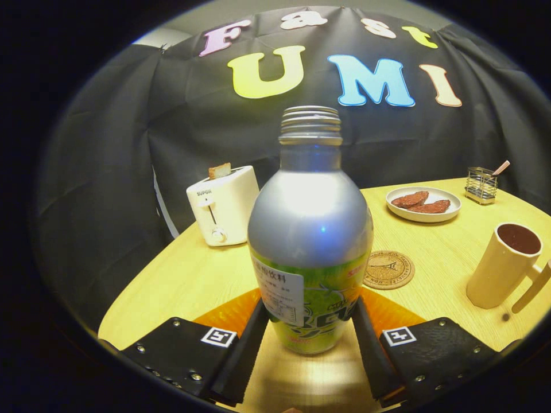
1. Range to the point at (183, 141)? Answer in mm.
It's about 643 mm away.
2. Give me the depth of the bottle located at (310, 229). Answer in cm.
About 7.0 cm.
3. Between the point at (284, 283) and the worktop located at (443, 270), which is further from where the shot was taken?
It's the worktop located at (443, 270).
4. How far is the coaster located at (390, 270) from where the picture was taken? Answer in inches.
7.8 in from the camera.
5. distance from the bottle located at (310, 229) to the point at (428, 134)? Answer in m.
About 0.831 m apart.
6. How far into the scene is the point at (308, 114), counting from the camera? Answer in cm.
7.3 cm.
